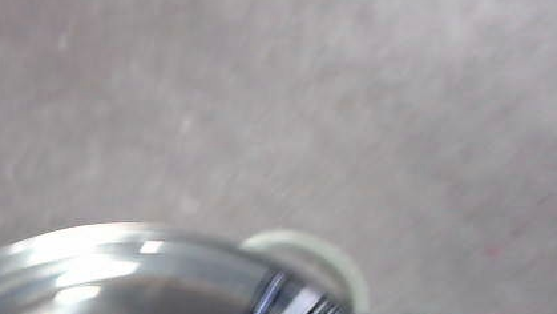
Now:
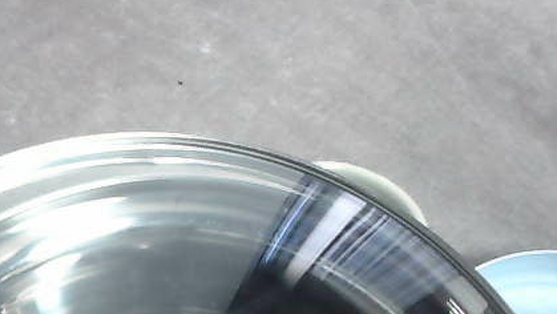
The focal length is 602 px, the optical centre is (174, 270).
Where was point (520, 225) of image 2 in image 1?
[446, 298]
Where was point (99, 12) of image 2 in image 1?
[93, 85]
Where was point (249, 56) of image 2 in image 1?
[222, 135]
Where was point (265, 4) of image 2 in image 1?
[239, 92]
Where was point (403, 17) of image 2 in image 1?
[356, 115]
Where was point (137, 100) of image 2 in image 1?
[122, 164]
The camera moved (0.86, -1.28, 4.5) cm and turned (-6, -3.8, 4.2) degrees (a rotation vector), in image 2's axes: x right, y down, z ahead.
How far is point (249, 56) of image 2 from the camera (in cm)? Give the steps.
Same point in image 1: (222, 135)
Lens distortion: small
Corrected for the turn = (222, 135) rotated by (6, 3.8, -4.2) degrees = (252, 61)
Parallax in y = 61 - 56 = 5 px, too small to triangulate
Depth: about 45.6 cm
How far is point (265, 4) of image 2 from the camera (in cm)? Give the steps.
Same point in image 1: (239, 92)
Lens distortion: small
Corrected for the turn = (239, 92) rotated by (6, 3.8, -4.2) degrees = (267, 13)
Parallax in y = 13 - 4 = 9 px, too small to triangulate
Depth: about 48.4 cm
